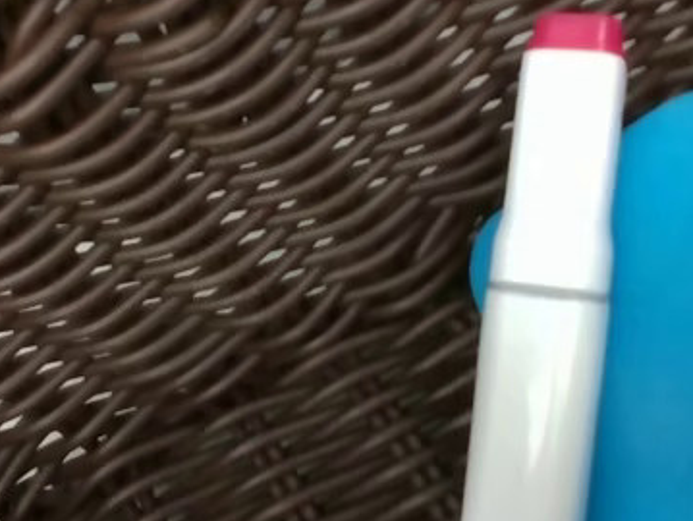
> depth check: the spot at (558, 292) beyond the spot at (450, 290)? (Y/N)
N
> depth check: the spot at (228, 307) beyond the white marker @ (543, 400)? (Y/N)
Y
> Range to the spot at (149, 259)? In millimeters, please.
In this image, the depth of the spot at (149, 259) is roughly 175 mm.
